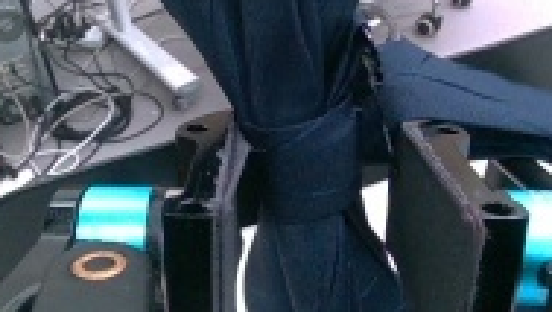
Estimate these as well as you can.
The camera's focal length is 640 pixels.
In this image, is point (273, 42) over 5cm away from the camera? Format: JSON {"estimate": true}
Determine the distance from point (386, 304) to point (51, 260). In centimeters, please. Format: JSON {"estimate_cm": 6.5}
What's the depth of point (39, 188) in this frame? In centimeters, please. Format: JSON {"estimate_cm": 8.7}
distance from camera to point (51, 260)? In centimeters, please. Format: JSON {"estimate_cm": 7.5}
depth of point (92, 4)
In centimeters, please. Format: JSON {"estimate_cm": 198.4}
How far away from the viewer does point (547, 144) sit? In centimeters, please. Format: JSON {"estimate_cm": 10.2}
